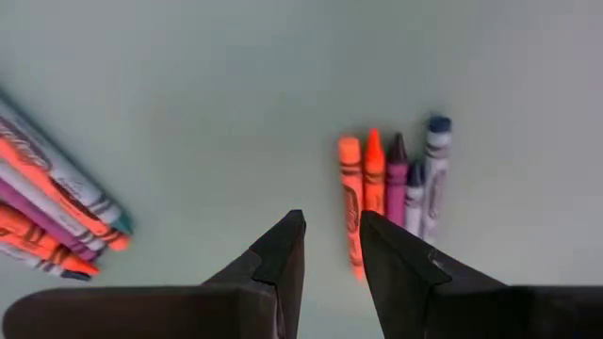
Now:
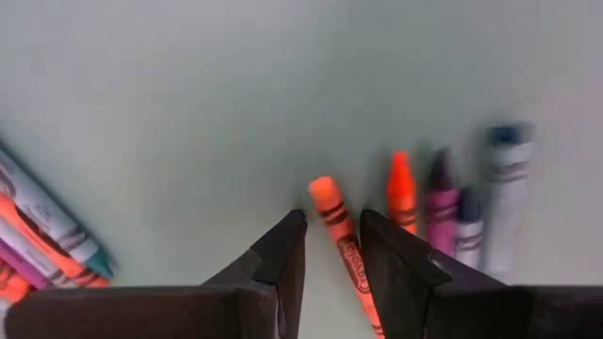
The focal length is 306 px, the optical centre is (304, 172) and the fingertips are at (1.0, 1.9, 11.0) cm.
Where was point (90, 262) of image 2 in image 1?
[115, 223]
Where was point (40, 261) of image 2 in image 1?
[71, 223]
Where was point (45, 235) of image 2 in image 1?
[76, 202]
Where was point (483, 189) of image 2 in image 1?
[424, 162]
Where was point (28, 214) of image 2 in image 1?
[63, 185]
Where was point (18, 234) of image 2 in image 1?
[52, 202]
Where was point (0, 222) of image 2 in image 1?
[37, 191]
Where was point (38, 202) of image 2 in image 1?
[71, 175]
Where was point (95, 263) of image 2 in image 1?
[119, 224]
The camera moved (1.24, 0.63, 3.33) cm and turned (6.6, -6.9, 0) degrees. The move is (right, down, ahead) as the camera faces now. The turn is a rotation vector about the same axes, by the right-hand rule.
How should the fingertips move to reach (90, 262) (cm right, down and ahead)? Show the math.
Same point in image 1: (115, 223)
Lens distortion: small
Without the rotation = (115, 223) rotated by (-6.6, 6.9, 0) degrees = (159, 256)
Shift in x = 159 − 90 = 69 px
Pixels from centre = 159 − 304 = -145 px
Depth = (focal length × move right − pixels from centre × move ahead) / shift = (306 × 1.24 − (-145) × 3.33) / 69 = (379.44 − (-482.85)) / 69 = 862.29 / 69 = 12.5 cm
Right of the camera = (x − centre x) × depth / focal length = (90 − 304) × 12.5 / 306 = -8.7 cm
Down from the camera = (y − centre y) × depth / focal length = (262 − 172) × 12.5 / 306 = 3.7 cm
Offset = (right, down, depth) − fingertips = (-8.7, 3.7, 12.5) − (1.0, 1.9, 11.0) = (-9.7, 1.8, 1.5) cm
Is that point where the fingertips would close? no
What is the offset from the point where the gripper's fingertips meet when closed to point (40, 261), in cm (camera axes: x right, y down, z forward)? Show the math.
Same point in image 1: (71, 223)
Lens distortion: small
Without the rotation = (71, 223) rotated by (-6.6, 6.9, 0) degrees = (120, 255)
Shift in x = 120 − 40 = 80 px
Pixels from centre = 120 − 304 = -184 px
Depth = (focal length × move right − pixels from centre × move ahead) / shift = (306 × 1.24 − (-184) × 3.33) / 80 = (379.44 − (-612.72)) / 80 = 992.16 / 80 = 12.4 cm
Right of the camera = (x − centre x) × depth / focal length = (40 − 304) × 12.4 / 306 = -10.7 cm
Down from the camera = (y − centre y) × depth / focal length = (261 − 172) × 12.4 / 306 = 3.6 cm
Offset = (right, down, depth) − fingertips = (-10.7, 3.6, 12.4) − (1.0, 1.9, 11.0) = (-11.7, 1.7, 1.4) cm
Is that point where the fingertips would close? no
